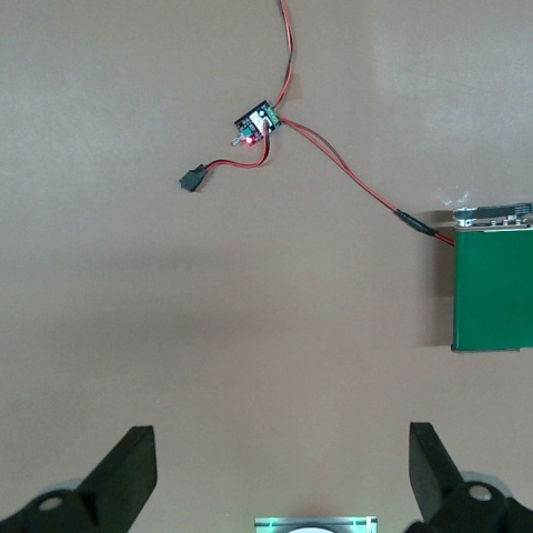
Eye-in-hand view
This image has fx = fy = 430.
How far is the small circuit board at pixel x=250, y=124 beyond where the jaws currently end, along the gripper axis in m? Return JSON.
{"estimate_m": 0.390}
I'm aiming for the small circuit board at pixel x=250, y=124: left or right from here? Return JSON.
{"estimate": "left"}
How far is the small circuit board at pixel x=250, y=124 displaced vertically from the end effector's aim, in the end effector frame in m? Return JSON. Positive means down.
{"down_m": -0.211}
